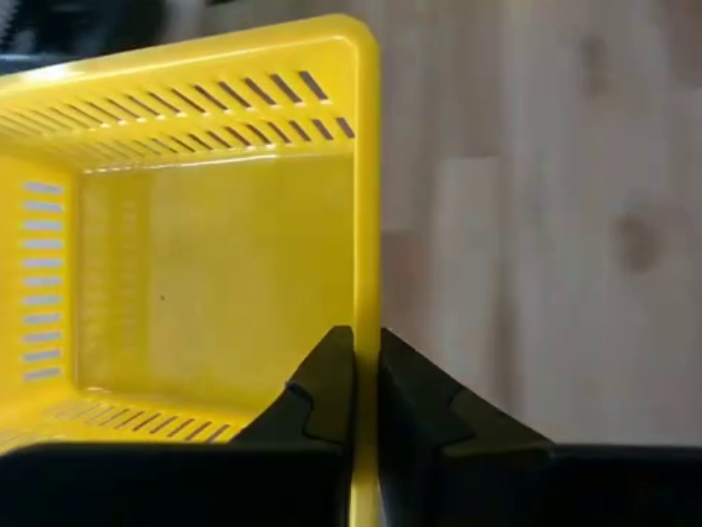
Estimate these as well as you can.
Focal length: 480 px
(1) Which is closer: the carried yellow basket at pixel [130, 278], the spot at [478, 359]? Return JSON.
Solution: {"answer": "carried yellow basket at pixel [130, 278]"}
